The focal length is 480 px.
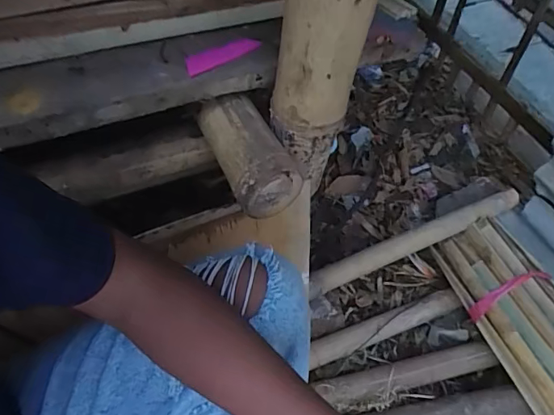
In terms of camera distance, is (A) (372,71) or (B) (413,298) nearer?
(B) (413,298)

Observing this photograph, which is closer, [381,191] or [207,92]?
[207,92]

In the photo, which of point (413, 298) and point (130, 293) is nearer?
point (130, 293)

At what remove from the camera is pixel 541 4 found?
3.680ft

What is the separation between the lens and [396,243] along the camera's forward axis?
36.04 inches

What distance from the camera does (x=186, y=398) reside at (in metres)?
0.42

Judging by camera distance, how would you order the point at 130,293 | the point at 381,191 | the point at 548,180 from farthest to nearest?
the point at 381,191
the point at 548,180
the point at 130,293

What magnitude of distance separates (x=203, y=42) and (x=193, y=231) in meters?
0.23

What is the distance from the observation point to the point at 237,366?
36.1cm

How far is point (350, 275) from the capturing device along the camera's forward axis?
35.36 inches

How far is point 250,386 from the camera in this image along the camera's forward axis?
35.6 cm

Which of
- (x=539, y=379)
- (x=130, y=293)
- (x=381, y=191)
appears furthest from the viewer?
(x=381, y=191)

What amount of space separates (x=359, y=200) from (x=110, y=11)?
77.4cm

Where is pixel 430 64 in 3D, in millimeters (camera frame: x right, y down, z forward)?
(480, -447, 1498)

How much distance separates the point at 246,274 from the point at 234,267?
15 millimetres

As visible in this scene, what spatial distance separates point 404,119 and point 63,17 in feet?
3.34

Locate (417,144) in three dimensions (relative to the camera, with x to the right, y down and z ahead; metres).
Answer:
(0.384, -0.173, 1.303)

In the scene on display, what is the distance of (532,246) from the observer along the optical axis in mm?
1013

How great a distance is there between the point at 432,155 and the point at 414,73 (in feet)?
1.05

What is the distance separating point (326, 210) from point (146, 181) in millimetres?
601

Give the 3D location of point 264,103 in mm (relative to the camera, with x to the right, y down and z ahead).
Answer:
(-15, -124, 570)

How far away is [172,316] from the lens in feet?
1.22

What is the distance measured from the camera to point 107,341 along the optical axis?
0.43m
